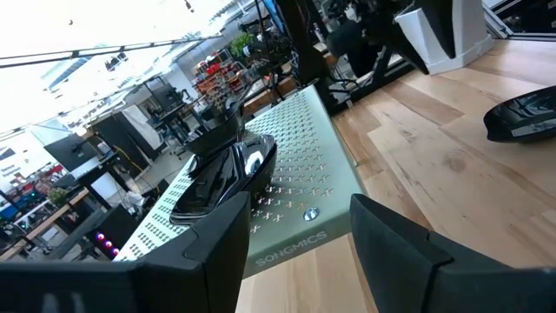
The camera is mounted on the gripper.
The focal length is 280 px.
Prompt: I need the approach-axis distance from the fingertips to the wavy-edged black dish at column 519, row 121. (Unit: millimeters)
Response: 204mm

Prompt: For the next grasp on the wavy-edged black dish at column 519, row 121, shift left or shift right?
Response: right

